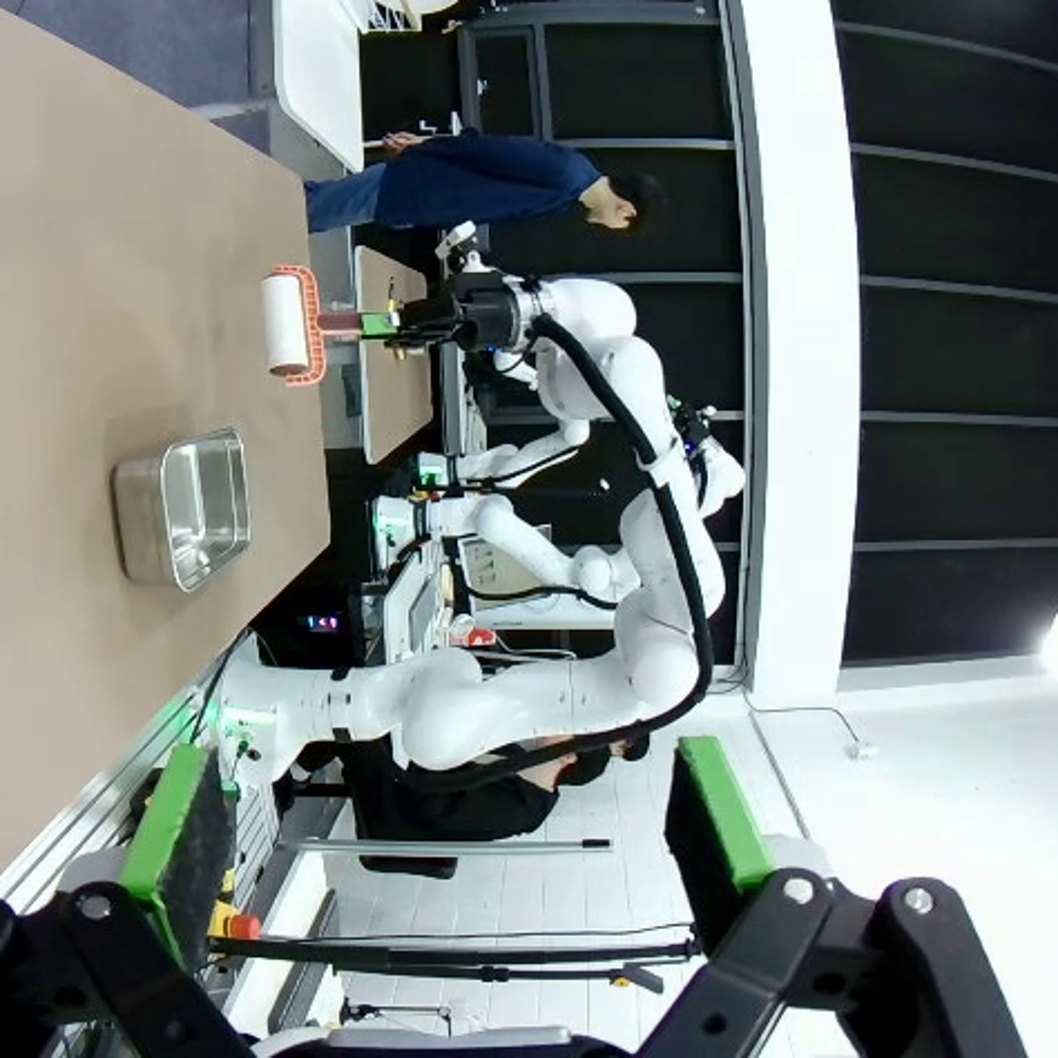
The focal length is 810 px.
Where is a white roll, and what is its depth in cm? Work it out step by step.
Location: (284, 304)
Edge pixels: (281, 274), (289, 374)
Size in pixels = √((289 − 281)² + (374 − 274)²) = 100 px
Actual size ≈ 10.8 cm
Depth = focal length × actual size ÷ size in pixels = 810 × 10.8 ÷ 100 = 87.5 cm
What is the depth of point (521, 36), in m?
3.796
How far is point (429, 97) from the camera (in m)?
4.021
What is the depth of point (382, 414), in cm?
229.7
